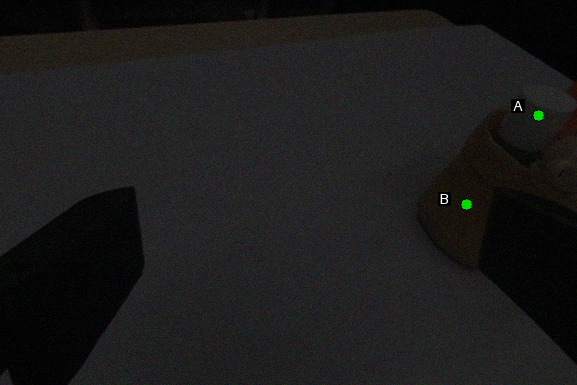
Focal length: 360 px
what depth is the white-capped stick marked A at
In this image, the depth of the white-capped stick marked A is roughly 17.3 cm.
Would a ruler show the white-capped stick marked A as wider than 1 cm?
yes
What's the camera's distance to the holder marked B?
The scene depth at the holder marked B is 20.9 cm.
